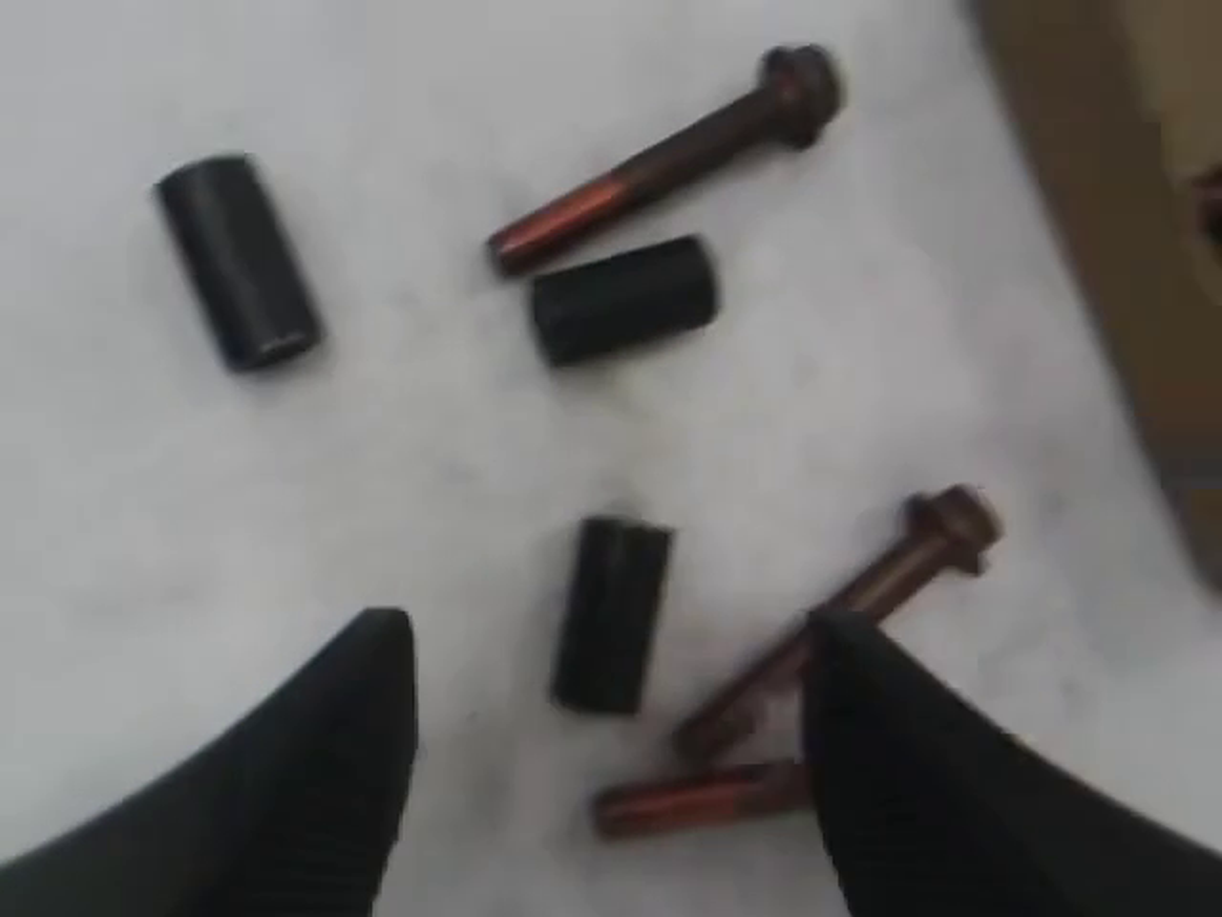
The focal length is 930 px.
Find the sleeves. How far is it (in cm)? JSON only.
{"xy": [615, 610], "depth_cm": 17.2}
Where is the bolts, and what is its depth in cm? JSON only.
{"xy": [657, 163], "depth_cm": 17.9}
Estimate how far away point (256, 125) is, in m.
0.173
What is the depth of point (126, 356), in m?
0.168
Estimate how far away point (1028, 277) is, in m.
0.205
